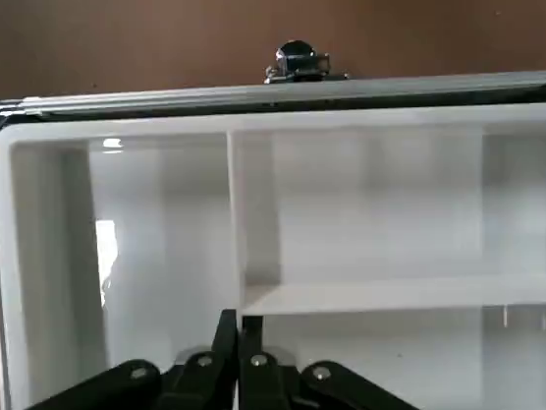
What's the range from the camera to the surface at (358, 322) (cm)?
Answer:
17.4cm
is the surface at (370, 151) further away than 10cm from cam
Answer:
Yes
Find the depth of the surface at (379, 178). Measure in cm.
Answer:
17.1cm
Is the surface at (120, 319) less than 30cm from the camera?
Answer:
Yes
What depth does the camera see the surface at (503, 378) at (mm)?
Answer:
174mm
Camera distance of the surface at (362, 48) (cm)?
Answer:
26.5cm
